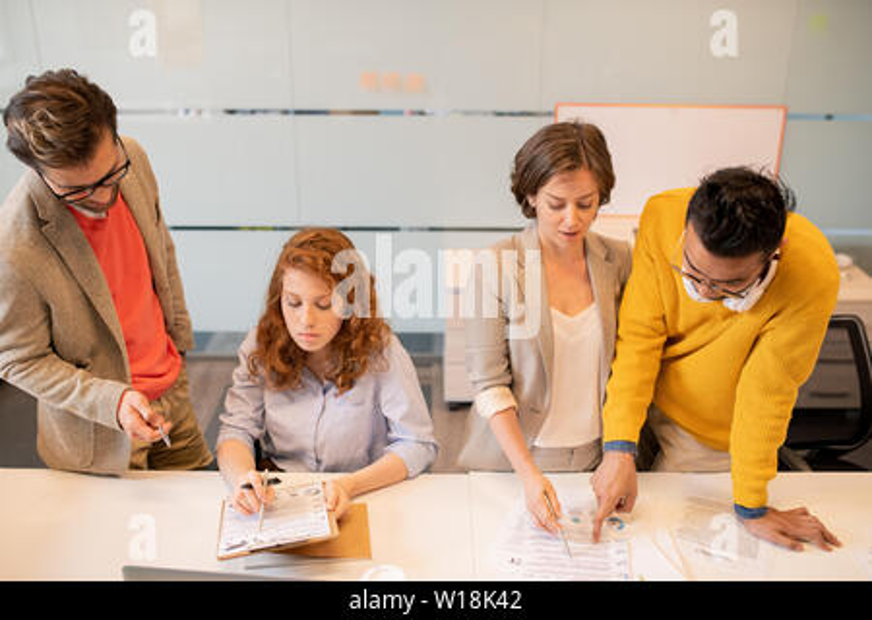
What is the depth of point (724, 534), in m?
1.385
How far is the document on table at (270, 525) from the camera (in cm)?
133.8
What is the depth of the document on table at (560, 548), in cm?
134.8
